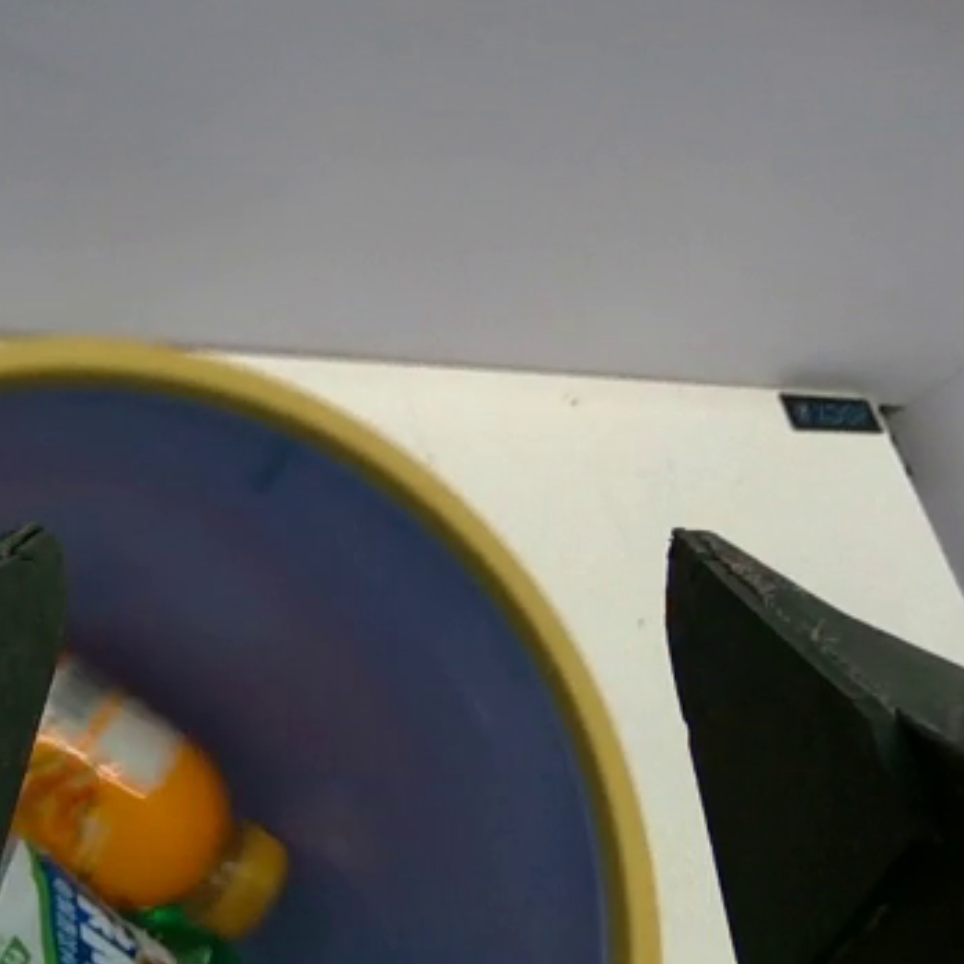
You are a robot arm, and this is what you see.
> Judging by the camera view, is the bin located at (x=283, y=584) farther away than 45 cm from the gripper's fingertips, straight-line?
No.
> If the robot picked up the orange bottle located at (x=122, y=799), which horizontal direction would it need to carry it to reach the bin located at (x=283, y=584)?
Right.
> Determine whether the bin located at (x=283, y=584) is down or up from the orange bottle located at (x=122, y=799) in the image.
Up.
